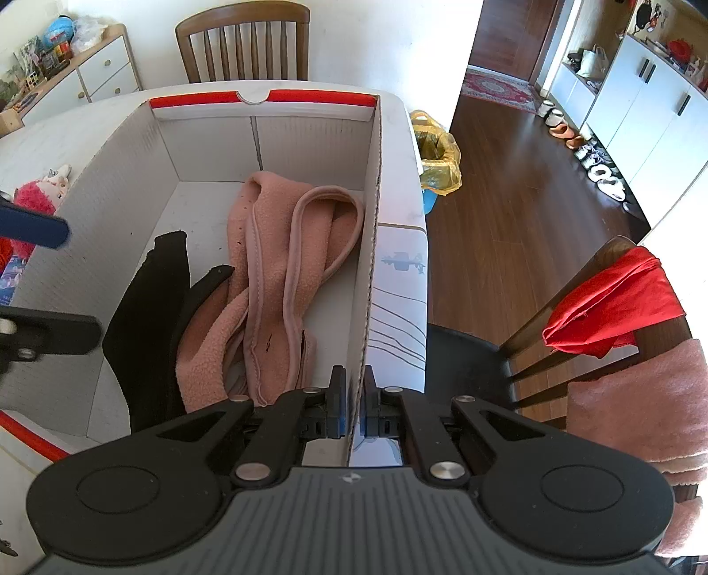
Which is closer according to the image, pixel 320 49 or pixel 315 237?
pixel 315 237

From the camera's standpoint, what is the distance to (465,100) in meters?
1.81

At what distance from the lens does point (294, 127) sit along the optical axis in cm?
24.1

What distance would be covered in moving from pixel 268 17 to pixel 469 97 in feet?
5.29

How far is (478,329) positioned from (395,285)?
992 mm

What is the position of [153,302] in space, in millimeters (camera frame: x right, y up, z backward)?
(-132, -5, -194)

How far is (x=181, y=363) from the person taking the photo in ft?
0.57

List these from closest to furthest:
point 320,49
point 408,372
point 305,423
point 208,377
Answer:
point 305,423, point 408,372, point 208,377, point 320,49

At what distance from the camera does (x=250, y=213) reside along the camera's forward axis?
0.716 ft

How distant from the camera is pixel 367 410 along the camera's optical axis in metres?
0.09

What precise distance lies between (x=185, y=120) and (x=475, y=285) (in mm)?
1076

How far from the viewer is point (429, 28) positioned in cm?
80.1

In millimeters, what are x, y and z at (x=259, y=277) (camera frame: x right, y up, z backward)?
(-57, 11, -203)

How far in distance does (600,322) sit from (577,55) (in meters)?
2.64

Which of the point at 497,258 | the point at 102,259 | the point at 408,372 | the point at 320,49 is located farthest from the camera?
the point at 497,258

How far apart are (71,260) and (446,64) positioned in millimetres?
1203

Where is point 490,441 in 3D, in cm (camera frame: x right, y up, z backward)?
(3.0, -3.2, -6.2)

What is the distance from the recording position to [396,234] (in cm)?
15.5

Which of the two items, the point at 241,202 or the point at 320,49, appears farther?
the point at 320,49

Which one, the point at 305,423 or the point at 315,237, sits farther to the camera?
the point at 315,237

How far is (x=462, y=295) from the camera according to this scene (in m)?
1.10

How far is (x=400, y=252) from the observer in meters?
0.15

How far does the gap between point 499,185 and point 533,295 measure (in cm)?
59.6
